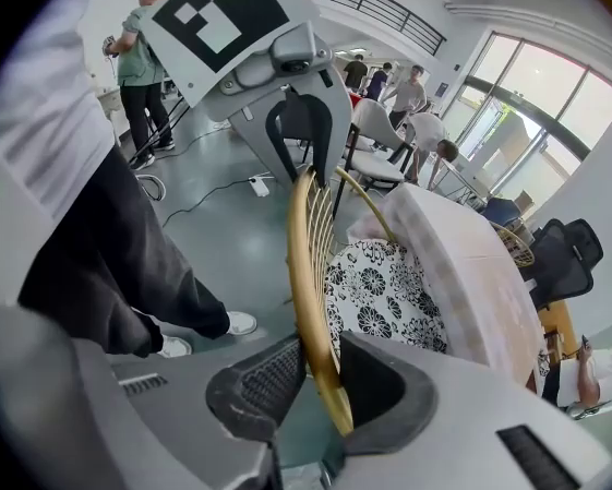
depth of point (447,201)
(in millimeters) A rough figure will do. -> 447 millimeters
What's farther from the viewpoint: point (456,231) or point (394,169)? -> point (394,169)
Figure out whether point (390,132) or point (205,164) is nearer the camera. -> point (390,132)
Please tell me the depth of point (237,329) as seen from the camera. (in millimeters) A rough figure will do. -> 660 millimeters
Not the pixel distance, the real one: how far is point (456,231) from point (390,132), in millimeters? A rough figure will do. -> 1046 millimeters
depth from camera for point (347,314)
(in millimeters) A rough figure will do. -> 351 millimeters
